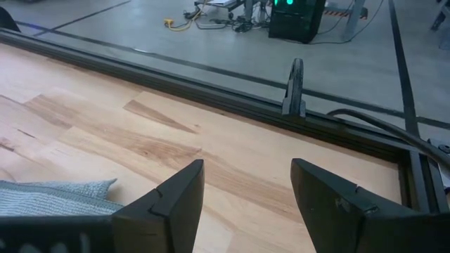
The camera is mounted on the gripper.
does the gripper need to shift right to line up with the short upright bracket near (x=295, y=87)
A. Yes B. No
A. Yes
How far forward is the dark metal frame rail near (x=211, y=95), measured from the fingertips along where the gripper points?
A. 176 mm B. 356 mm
A. 176 mm
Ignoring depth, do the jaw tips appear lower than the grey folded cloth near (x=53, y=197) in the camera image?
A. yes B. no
B. no
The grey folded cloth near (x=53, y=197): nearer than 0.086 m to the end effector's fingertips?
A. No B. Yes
A. No
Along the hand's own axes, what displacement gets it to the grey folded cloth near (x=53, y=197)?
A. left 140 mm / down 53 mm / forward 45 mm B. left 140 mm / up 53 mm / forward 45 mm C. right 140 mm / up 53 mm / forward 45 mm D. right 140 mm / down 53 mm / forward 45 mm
A. left 140 mm / down 53 mm / forward 45 mm
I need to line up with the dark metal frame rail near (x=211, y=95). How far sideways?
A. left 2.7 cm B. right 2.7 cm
A. left 2.7 cm
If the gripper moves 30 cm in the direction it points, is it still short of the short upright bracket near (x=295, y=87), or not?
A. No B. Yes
A. No
